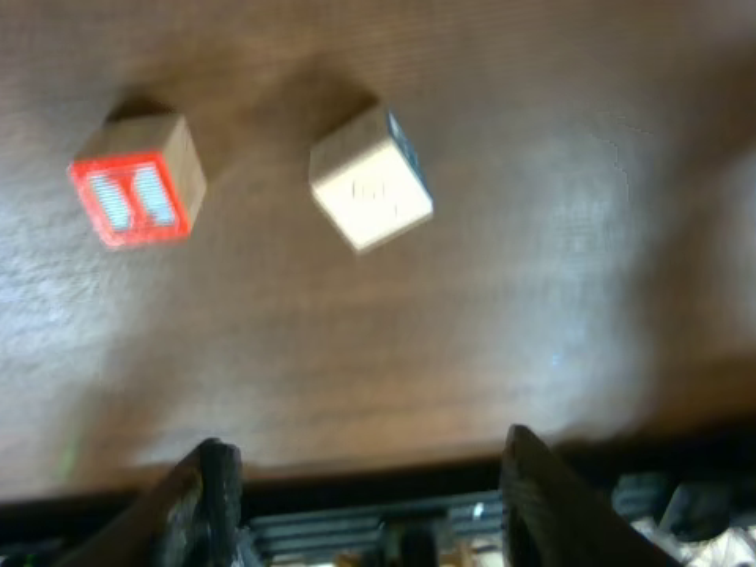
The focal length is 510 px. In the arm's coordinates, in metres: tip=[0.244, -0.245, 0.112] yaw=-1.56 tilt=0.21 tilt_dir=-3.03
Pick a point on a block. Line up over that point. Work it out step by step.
Block: at (367, 180)
Going straight down, the gripper lands at: (345, 220)
Gap right in the picture ≈ 0.006 m
Gap up in the picture ≈ 0.015 m
Picture right, in the arm's axes = (cos(yaw), sin(yaw)) = (cos(-1.56), sin(-1.56)) = (0.011, -1.000)
Picture up, in the arm's axes = (-sin(yaw), cos(yaw)) = (1.000, 0.011)
Move = gap right × picture right + gap up × picture up = 0.006 × (0.011, -1.000) + 0.015 × (1.000, 0.011) = (0.015, -0.006) m
Goal = tip + move = (0.244, -0.245) + (0.015, -0.006) = (0.259, -0.251) m
Distance to move = √(0.015² + (-0.006)²) = 0.016 m
Lined up before the move (within 0.02 m)? 0.016 < 0.02, so yes
